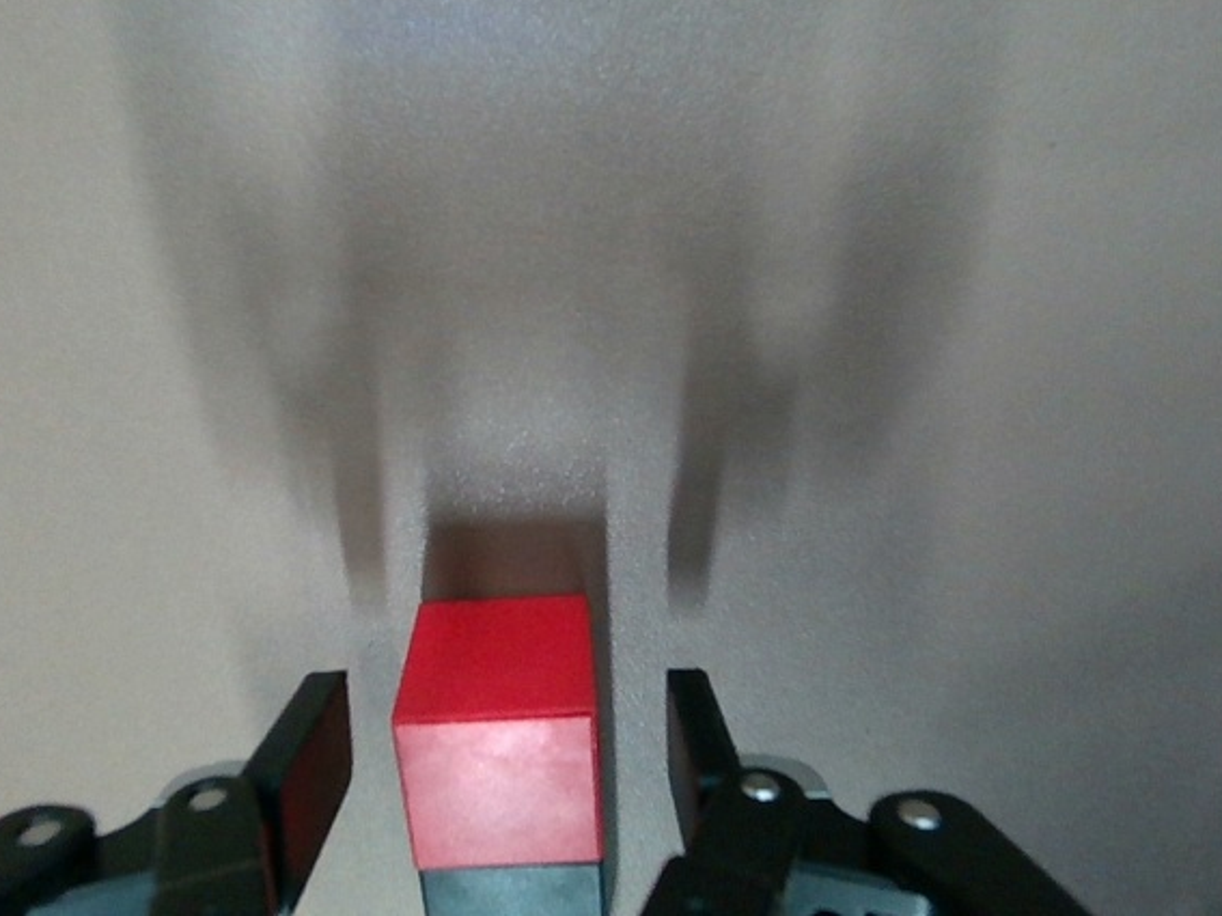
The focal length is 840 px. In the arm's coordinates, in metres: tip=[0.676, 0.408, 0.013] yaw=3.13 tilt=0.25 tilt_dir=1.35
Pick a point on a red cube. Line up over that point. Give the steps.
Red cube: pixel (496, 723)
Going straight down, the gripper lands at: (506, 706)
Gap right in the image ≈ 0.002 m
Gap up in the image ≈ 0.015 m (measured parallel to the ground, though from here the point appears below the landing spot)
Image right, in the arm's axes = (cos(yaw), sin(yaw)) = (cos(3.13), sin(3.13)) = (-1.000, 0.012)
Image up, in the arm's axes = (-sin(yaw), cos(yaw)) = (-0.012, -1.000)
Move = gap right · image right + gap up · image up = 0.002 · (-1.000, 0.012) + 0.015 · (-0.012, -1.000) = (-0.002, -0.015) m
Goal = tip + move = (0.676, 0.408) + (-0.002, -0.015) = (0.674, 0.393) m
Distance to move = √((-0.002)² + (-0.015)²) = 0.015 m
Lined up before moving (within 0.02 m)? 0.015 < 0.02, so yes
